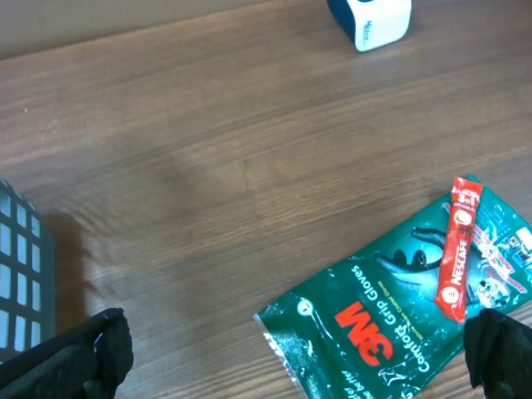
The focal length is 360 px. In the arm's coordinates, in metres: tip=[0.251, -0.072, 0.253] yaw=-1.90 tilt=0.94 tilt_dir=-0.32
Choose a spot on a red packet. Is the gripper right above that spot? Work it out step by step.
Red packet: at (466, 193)
Spot straight below the gripper: (303, 369)
Gap right in the image ≈ 0.174 m
Gap up in the image ≈ 0.172 m
Image right, in the arm's axes = (cos(yaw), sin(yaw)) = (cos(-1.90), sin(-1.90)) = (-0.323, -0.946)
Image up, in the arm's axes = (-sin(yaw), cos(yaw)) = (0.946, -0.323)
Move = gap right × image right + gap up × image up = 0.174 × (-0.323, -0.946) + 0.172 × (0.946, -0.323) = (0.107, -0.220) m
New position = tip + move = (0.251, -0.072) + (0.107, -0.220) = (0.358, -0.292) m
Distance to move = √(0.107² + (-0.220)²) = 0.245 m
Lined up (within 0.02 m)? 0.245 ≥ 0.02, so no
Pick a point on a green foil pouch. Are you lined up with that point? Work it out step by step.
Green foil pouch: at (362, 337)
Spot straight below the gripper: (303, 369)
Gap right in the image ≈ 0.054 m
Gap up in the image ≈ 0.027 m
Image right, in the arm's axes = (cos(yaw), sin(yaw)) = (cos(-1.90), sin(-1.90)) = (-0.323, -0.946)
Image up, in the arm's axes = (-sin(yaw), cos(yaw)) = (0.946, -0.323)
Move = gap right × image right + gap up × image up = 0.054 × (-0.323, -0.946) + 0.027 × (0.946, -0.323) = (0.008, -0.060) m
New position = tip + move = (0.251, -0.072) + (0.008, -0.060) = (0.259, -0.132) m
Distance to move = √(0.008² + (-0.060)²) = 0.061 m
Lined up (within 0.02 m)? 0.061 ≥ 0.02, so no
